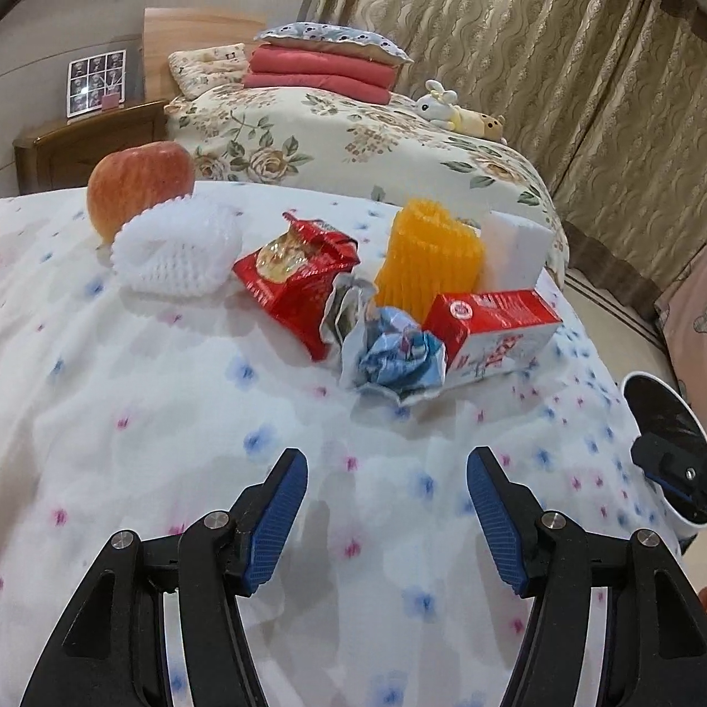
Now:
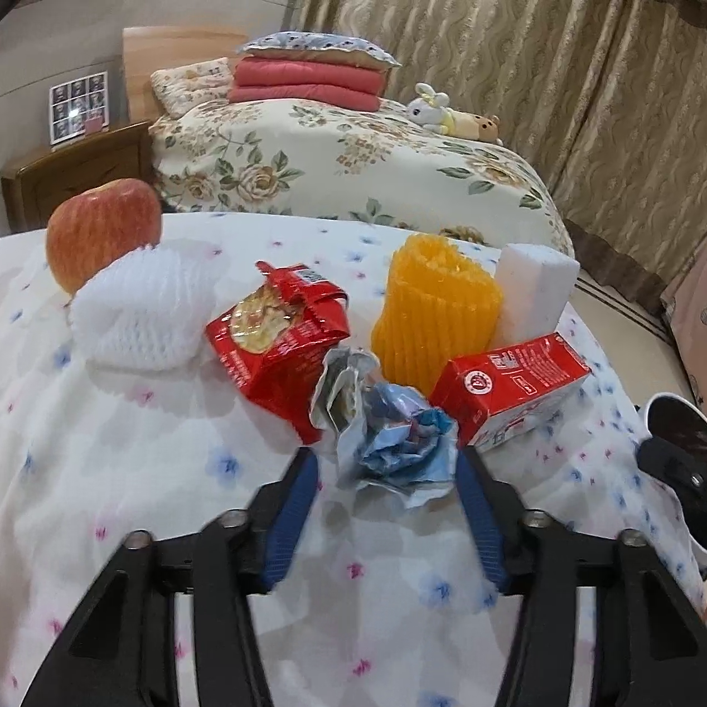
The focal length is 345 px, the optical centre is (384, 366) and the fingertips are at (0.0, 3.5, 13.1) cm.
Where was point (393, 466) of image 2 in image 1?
[388, 370]
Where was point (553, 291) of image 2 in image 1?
[529, 252]
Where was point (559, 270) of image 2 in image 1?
[534, 233]
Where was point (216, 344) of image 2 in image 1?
[243, 276]
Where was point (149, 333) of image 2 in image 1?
[185, 262]
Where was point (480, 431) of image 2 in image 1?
[462, 350]
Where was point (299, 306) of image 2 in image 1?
[318, 245]
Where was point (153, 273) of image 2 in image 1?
[193, 215]
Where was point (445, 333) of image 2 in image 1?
[436, 274]
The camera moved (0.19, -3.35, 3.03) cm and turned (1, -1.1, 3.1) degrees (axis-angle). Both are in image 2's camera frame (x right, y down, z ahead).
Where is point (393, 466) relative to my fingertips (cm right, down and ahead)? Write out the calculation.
Match in image 1: (388, 370)
Lens distortion: small
With the camera's turn undone = (388, 370) rotated by (-1, 1.1, -3.1) degrees = (395, 376)
Shift in y = 376 − 466 = -90 px
Pixels from centre = 376 − 366 = 10 px
Depth = (focal length × move down − pixels from centre × move ahead) ÷ shift = (345 × (-3.35) − 10 × 3.03) ÷ (-90) = (-1155.75 − 30.3) ÷ (-90) = -1186.05 ÷ (-90) = 13.2 cm
Right of the camera = (x − centre x) × depth ÷ focal length = (393 − 384) × 13.2 ÷ 345 = 0.3 cm
Down from the camera = (y − centre y) × depth ÷ focal length = (466 − 366) × 13.2 ÷ 345 = 3.8 cm
Offset = (right, down, depth) − fingertips = (0.3, 3.8, 13.2) − (0.0, 3.5, 13.1) = (0.3, 0.3, 0.1) cm
Between the fingers? yes
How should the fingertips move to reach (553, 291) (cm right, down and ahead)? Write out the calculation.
Match in image 1: (529, 252)
Lens distortion: too large to triangulate
Depth by eye ≈ 15.8 cm
Right of the camera ≈ 8.6 cm
Down from the camera ≈ -3.8 cm
Offset = (right, down, depth) − fingertips = (8.6, -3.8, 15.8) − (0.0, 3.5, 13.1) = (8.6, -7.3, 2.7) cm
Between the fingers? no
